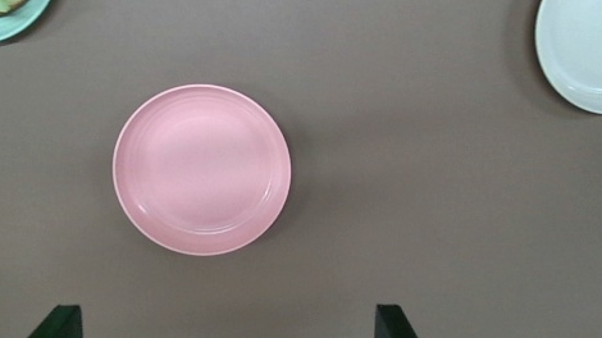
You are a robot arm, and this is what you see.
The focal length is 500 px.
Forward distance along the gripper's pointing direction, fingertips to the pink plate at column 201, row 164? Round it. 41 centimeters
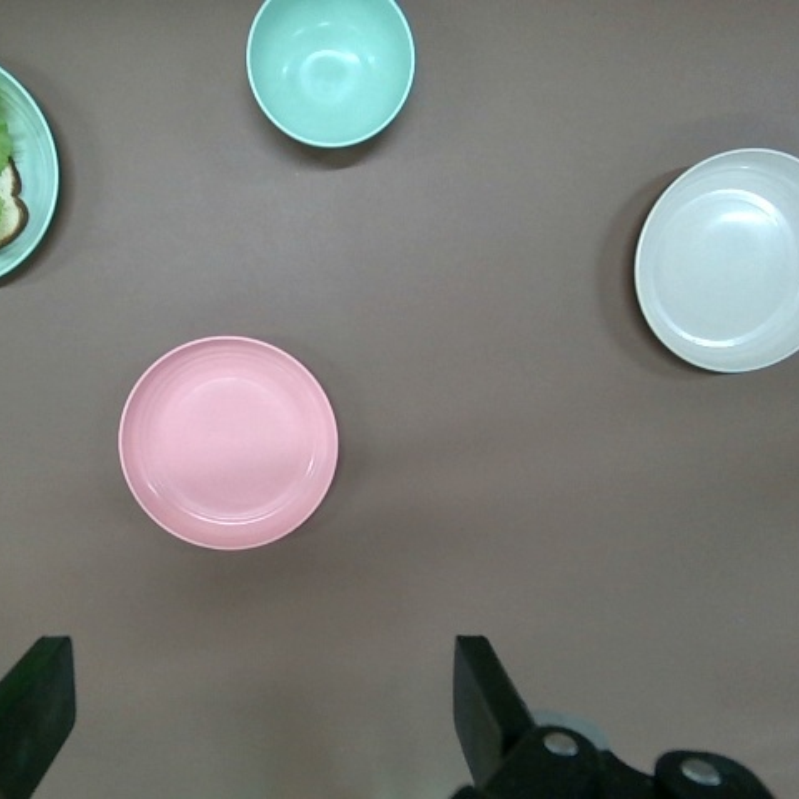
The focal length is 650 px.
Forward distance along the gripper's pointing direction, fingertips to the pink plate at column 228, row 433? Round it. 44 centimeters
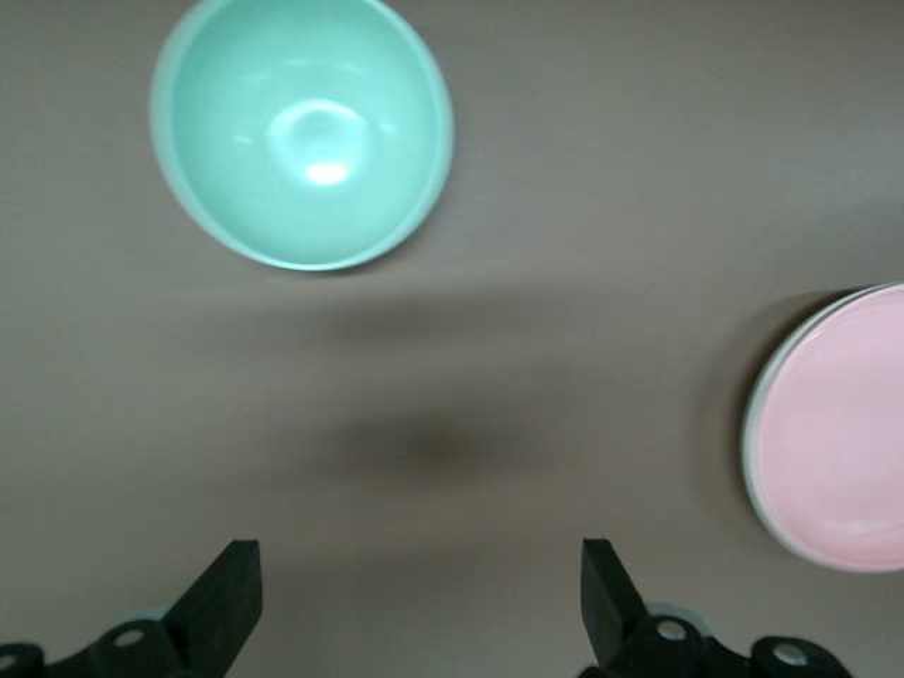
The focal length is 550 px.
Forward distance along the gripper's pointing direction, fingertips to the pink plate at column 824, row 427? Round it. 20 centimeters
